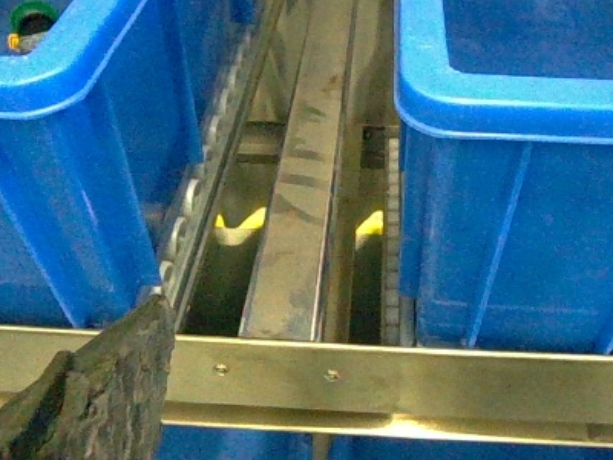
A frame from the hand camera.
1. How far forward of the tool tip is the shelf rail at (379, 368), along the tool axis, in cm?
13.2 centimetres.
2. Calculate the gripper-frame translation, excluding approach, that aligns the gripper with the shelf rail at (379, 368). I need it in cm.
0.0 centimetres left; 15.4 centimetres down.
